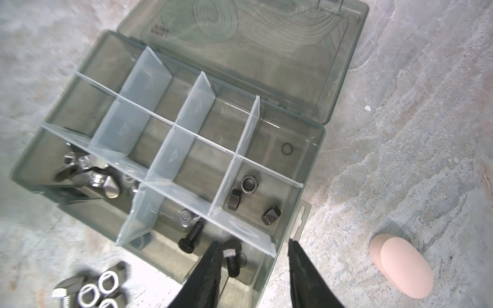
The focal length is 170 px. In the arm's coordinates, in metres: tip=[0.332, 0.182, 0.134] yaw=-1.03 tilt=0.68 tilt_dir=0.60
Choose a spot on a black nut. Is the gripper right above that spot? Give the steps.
Black nut: pixel (271, 215)
Going straight down, the gripper lands at: (255, 216)
Error right in the picture ≈ 0.019 m
Error up in the picture ≈ 0.004 m
Picture right, in the arm's axes = (cos(yaw), sin(yaw)) = (cos(-1.03), sin(-1.03)) = (0.515, -0.857)
Picture up, in the arm's axes = (-sin(yaw), cos(yaw)) = (0.857, 0.515)
Move = error right · picture right + error up · picture up = 0.019 · (0.515, -0.857) + 0.004 · (0.857, 0.515) = (0.013, -0.014) m
Goal = tip + move = (0.332, 0.182) + (0.013, -0.014) = (0.345, 0.168) m
Length of the move = √(0.013² + (-0.014)²) = 0.019 m
Lined up (within 0.02 m)? 0.019 < 0.02, so yes
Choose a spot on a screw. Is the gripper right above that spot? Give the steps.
Screw: pixel (185, 243)
Going straight down, the gripper lands at: (255, 216)
Error right in the picture ≈ -0.081 m
Error up in the picture ≈ -0.026 m
Picture right, in the arm's axes = (cos(yaw), sin(yaw)) = (cos(-1.03), sin(-1.03)) = (0.515, -0.857)
Picture up, in the arm's axes = (-sin(yaw), cos(yaw)) = (0.857, 0.515)
Move = error right · picture right + error up · picture up = -0.081 · (0.515, -0.857) + (-0.026) · (0.857, 0.515) = (-0.064, 0.056) m
Goal = tip + move = (0.332, 0.182) + (-0.064, 0.056) = (0.268, 0.238) m
Length of the move = √((-0.064)² + 0.056²) = 0.085 m
Lined up (within 0.02 m)? 0.085 ≥ 0.02, so no
